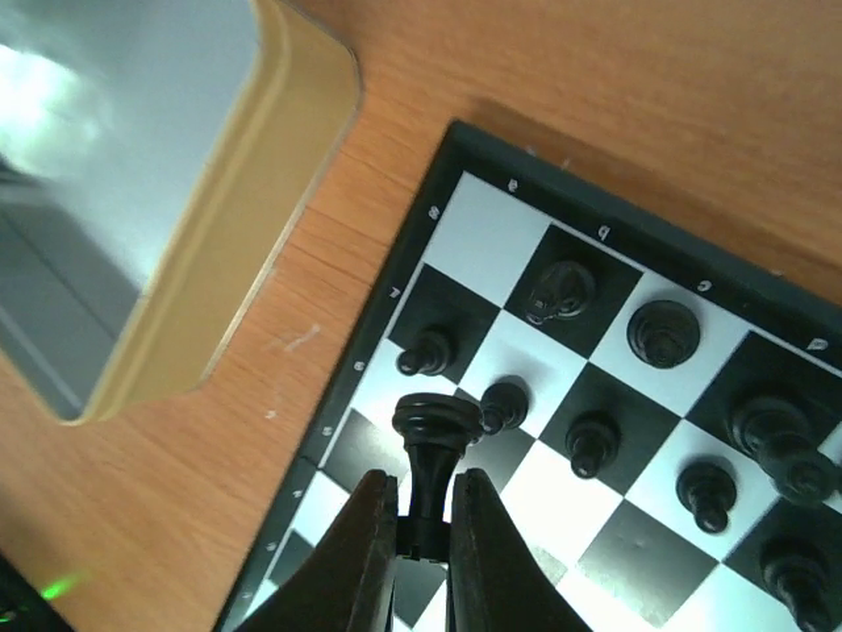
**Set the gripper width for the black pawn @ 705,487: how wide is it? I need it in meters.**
0.016m.

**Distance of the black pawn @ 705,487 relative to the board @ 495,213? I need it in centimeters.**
10.2cm.

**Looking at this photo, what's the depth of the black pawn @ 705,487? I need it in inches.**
5.7in.

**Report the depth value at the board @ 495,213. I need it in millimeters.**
166mm.

